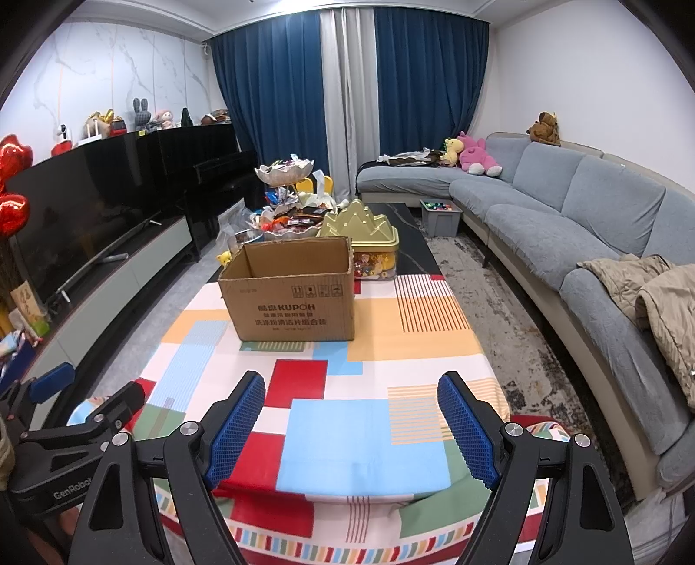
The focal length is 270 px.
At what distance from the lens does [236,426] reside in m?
0.089

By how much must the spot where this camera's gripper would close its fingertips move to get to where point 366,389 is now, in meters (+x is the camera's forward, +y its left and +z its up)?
(0.283, -0.023, -0.107)

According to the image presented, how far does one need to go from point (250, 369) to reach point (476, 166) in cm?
237.4

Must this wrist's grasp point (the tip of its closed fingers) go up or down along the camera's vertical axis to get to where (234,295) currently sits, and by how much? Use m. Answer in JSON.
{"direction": "up", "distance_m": 0.043}

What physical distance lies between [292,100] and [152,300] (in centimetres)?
230.1

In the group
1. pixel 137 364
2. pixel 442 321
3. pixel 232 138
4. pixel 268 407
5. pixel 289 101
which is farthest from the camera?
pixel 232 138

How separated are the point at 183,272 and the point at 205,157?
1.170 m

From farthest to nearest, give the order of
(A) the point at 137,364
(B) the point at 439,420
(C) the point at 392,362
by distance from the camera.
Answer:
(A) the point at 137,364 → (C) the point at 392,362 → (B) the point at 439,420

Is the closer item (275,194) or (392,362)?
(392,362)

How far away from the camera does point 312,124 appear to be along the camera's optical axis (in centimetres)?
232.3

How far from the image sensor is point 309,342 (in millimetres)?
507

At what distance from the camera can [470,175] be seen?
77.27 inches

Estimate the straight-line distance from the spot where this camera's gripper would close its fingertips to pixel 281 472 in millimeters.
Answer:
275

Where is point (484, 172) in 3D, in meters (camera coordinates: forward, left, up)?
(2.000, -1.198, 1.142)

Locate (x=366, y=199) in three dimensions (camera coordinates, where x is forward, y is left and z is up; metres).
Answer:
(2.075, -0.120, 0.811)

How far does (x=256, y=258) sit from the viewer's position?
1.827 feet

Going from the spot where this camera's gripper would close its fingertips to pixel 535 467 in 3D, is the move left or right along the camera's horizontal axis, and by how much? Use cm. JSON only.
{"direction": "right", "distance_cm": 5.7}

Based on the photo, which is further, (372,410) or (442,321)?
(442,321)

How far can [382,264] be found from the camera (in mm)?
651

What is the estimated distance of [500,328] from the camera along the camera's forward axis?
105.7 centimetres

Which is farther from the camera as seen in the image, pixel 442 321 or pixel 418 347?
pixel 442 321

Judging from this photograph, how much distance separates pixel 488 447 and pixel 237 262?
0.533m

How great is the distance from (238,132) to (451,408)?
3268 millimetres

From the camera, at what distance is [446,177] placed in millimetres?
1914

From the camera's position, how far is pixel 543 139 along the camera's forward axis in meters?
1.412

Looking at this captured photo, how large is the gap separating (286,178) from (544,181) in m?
1.767

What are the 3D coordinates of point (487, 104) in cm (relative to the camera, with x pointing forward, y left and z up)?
(211.6, -151.5, 218.5)
